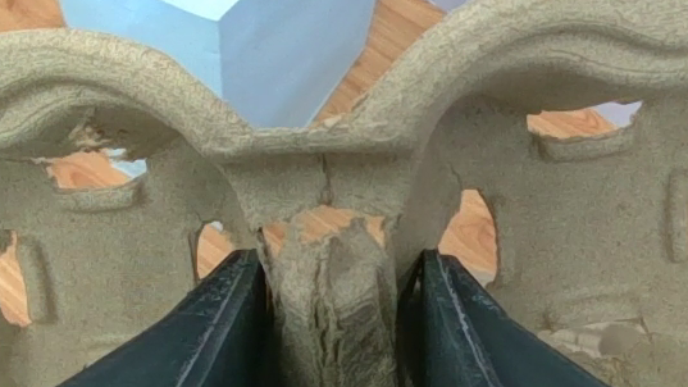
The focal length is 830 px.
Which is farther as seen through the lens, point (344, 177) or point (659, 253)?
point (659, 253)

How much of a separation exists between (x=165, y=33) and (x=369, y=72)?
12.29 inches

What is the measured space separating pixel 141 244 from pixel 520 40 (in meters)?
0.082

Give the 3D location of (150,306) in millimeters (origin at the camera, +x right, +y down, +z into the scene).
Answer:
(-37, 22, 160)

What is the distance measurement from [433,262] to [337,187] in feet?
0.077

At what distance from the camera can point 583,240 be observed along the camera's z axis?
0.160 metres

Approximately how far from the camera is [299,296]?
0.390 feet

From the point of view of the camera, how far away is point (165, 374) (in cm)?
9.0

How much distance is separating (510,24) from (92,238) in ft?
0.293

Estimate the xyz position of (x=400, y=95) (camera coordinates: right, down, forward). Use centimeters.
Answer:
(0.8, -1.4, 11.4)

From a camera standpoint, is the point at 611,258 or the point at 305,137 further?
the point at 611,258

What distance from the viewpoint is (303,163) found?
0.120 metres

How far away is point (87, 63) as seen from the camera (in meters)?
0.118

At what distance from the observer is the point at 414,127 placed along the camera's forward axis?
116 millimetres

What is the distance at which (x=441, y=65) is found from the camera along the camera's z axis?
11.4cm

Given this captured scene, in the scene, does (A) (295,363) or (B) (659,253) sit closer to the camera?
(A) (295,363)

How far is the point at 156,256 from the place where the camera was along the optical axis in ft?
0.515

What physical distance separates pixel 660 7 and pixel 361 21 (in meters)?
0.519

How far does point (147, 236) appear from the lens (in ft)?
0.512

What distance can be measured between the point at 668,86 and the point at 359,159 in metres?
0.047

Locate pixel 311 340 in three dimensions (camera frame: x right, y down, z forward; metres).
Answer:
(-0.005, 0.021, 0.120)
